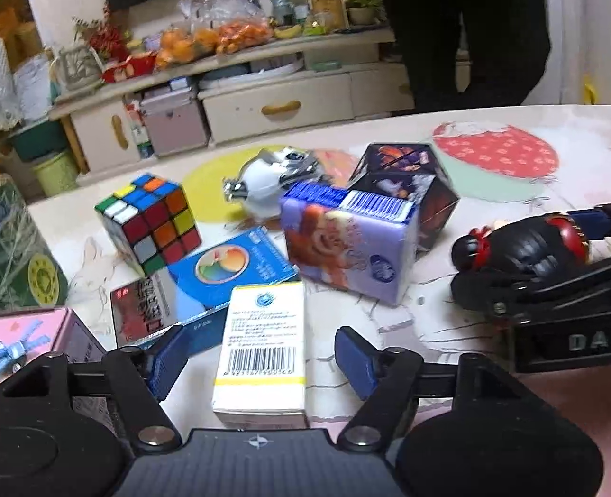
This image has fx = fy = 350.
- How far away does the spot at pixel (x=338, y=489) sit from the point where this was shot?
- 4.8 centimetres or so.
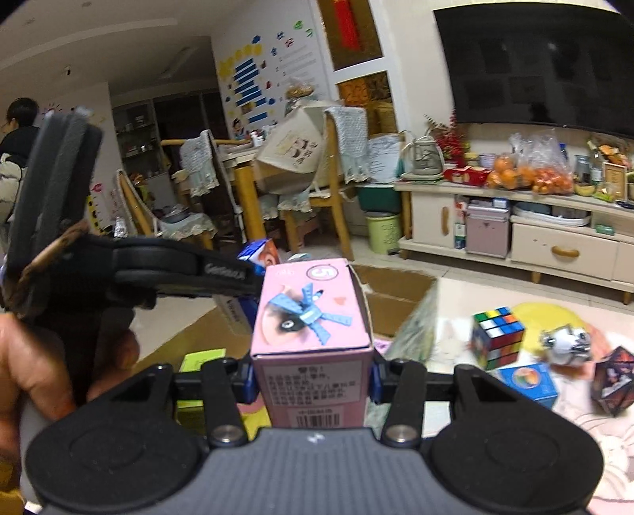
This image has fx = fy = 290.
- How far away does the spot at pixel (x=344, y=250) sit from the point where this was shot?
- 161.9 centimetres or so.
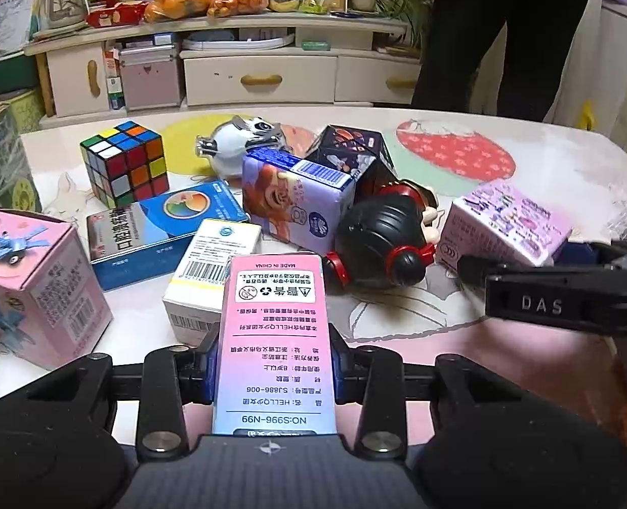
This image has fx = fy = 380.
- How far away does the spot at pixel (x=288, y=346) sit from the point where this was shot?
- 10.3 centimetres or so.
